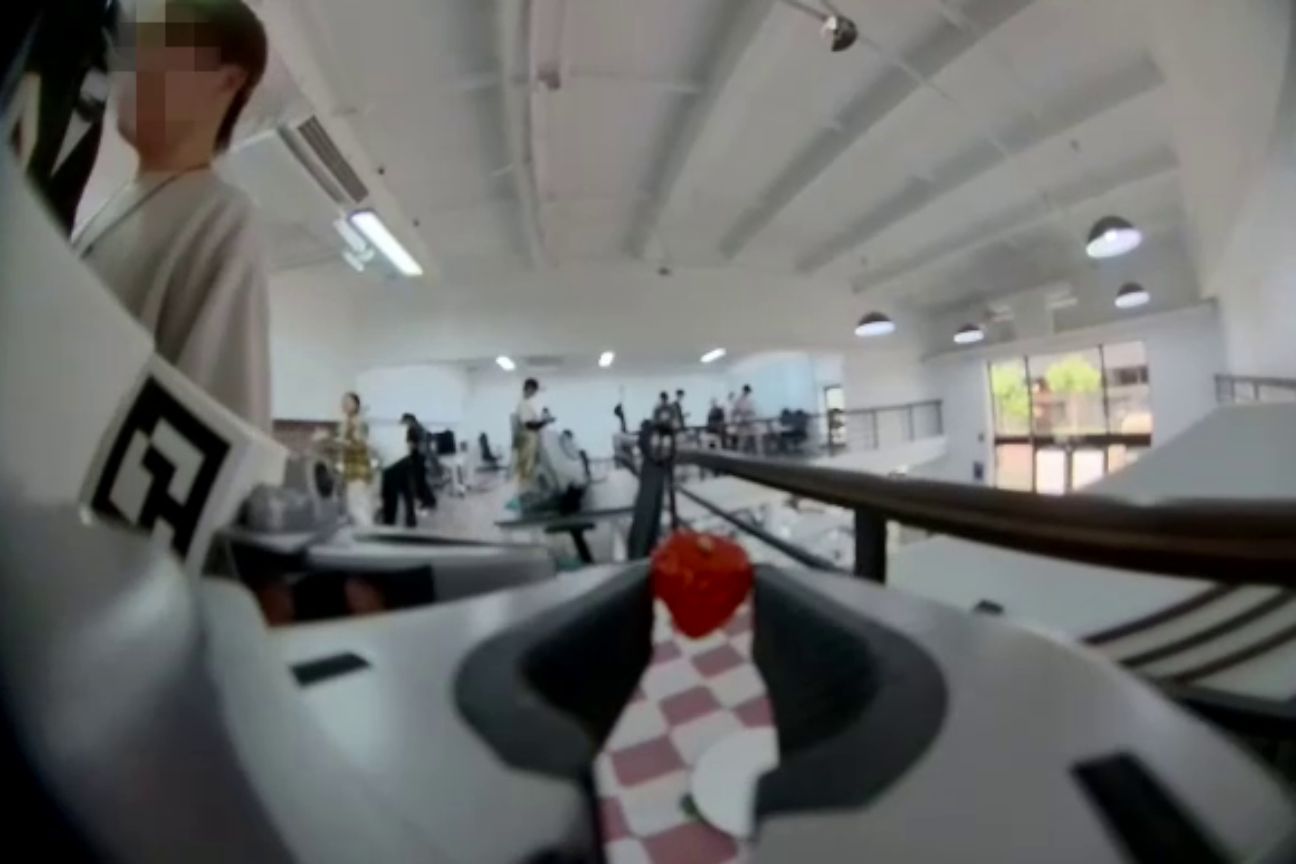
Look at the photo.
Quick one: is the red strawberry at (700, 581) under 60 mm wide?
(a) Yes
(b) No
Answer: a
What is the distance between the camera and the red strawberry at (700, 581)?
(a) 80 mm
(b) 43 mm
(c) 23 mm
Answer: a
